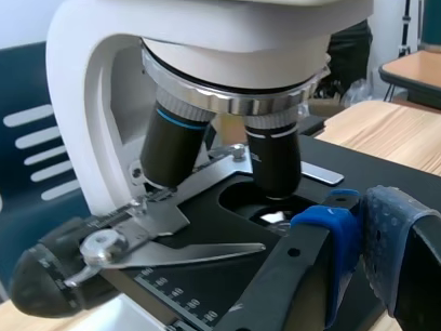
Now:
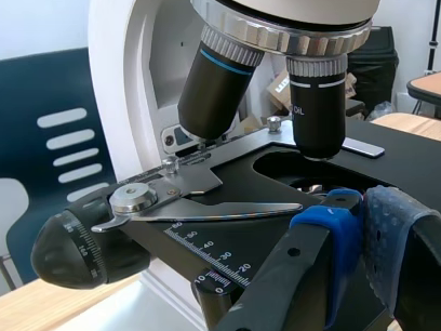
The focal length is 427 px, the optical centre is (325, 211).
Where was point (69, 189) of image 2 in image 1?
[43, 188]
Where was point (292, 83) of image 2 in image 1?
[248, 133]
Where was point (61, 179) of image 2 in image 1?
[33, 177]
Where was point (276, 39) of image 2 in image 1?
[227, 104]
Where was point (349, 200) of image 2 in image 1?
on the gripper
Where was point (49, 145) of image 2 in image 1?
[18, 144]
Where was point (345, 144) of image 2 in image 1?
[305, 172]
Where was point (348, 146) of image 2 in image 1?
[309, 174]
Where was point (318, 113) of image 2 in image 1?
[274, 159]
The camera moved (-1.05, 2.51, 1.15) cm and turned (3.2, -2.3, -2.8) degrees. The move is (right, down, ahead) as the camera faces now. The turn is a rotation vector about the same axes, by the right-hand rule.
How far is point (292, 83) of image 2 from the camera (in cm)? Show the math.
Same point in image 1: (248, 133)
Lens distortion: small
Without the rotation = (248, 133) rotated by (-3.2, 2.3, 2.8) degrees = (269, 155)
Disparity in y = 155 - 83 = 72 px
Pixels from centre = 155 - 211 = -56 px
Depth = (focal length * move down - pixels from centre * move ahead) / disparity = (427 * 2.51 - (-56) * 1.15) / 72 = (1071.77 - (-64.4)) / 72 = 1136.17 / 72 = 15.8 cm
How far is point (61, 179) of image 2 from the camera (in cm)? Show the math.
Same point in image 1: (33, 177)
Lens distortion: small
Without the rotation = (33, 177) rotated by (-3.2, 2.3, 2.8) degrees = (60, 188)
Disparity in y = 188 - 179 = 9 px, too small to triangulate
Depth ≈ 110.2 cm
